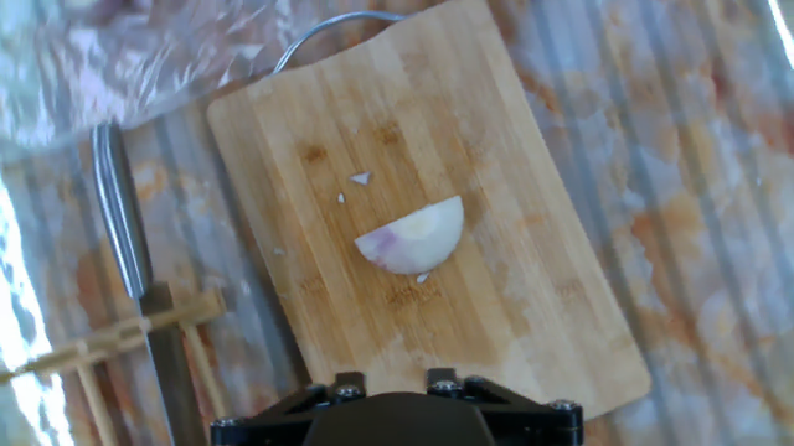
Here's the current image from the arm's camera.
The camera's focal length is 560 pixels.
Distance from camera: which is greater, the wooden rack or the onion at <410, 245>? the wooden rack
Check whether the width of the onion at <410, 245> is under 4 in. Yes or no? Yes
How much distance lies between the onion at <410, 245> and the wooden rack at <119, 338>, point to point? Approximately 10.1 in.
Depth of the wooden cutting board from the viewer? Depth: 17.2 in.
